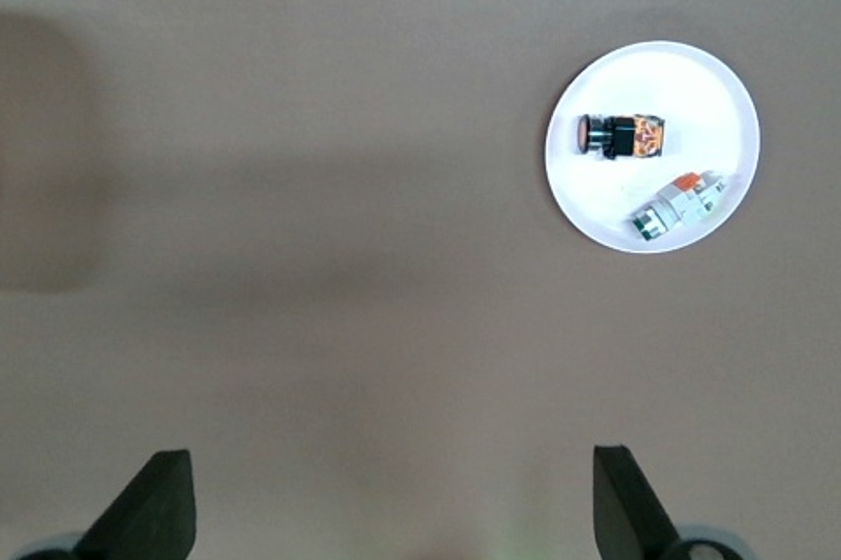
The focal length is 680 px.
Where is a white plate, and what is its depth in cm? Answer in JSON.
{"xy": [669, 79], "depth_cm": 58.1}
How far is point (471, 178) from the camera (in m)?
0.610
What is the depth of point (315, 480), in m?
0.687
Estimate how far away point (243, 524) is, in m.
0.701
